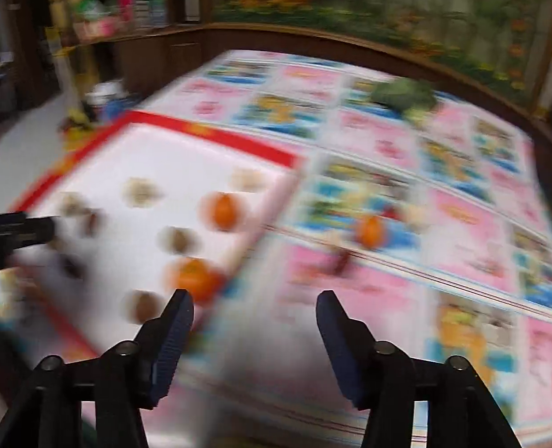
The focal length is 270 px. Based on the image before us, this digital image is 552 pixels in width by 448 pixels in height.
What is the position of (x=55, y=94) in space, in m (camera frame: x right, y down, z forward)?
(-2.855, -1.734, 2.383)

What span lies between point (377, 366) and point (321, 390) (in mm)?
118

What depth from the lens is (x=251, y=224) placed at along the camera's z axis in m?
0.249

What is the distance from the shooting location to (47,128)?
1805 millimetres

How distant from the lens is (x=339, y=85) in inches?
19.32

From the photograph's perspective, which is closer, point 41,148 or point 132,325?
point 132,325

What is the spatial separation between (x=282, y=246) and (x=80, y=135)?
82.60 inches

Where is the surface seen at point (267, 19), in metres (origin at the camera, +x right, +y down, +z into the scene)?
(-0.018, -1.019, 1.079)

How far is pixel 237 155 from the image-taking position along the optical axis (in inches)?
12.26

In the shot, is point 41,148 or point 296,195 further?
point 41,148

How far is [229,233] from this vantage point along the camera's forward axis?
0.239 meters

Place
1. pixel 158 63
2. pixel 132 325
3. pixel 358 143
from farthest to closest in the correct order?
pixel 158 63, pixel 358 143, pixel 132 325

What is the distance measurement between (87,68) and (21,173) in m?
0.977

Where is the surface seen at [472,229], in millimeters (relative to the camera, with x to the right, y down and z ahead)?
(243, 6, 272)

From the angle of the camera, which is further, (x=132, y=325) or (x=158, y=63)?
(x=158, y=63)

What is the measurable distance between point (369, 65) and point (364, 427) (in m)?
1.328

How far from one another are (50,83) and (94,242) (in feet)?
12.672

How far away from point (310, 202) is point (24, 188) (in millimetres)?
2069

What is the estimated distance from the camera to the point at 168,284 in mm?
202

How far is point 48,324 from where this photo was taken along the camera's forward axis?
0.161 m

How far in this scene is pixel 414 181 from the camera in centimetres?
31.6

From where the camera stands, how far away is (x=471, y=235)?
265 mm

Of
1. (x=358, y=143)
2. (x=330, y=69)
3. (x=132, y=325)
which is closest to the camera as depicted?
(x=132, y=325)
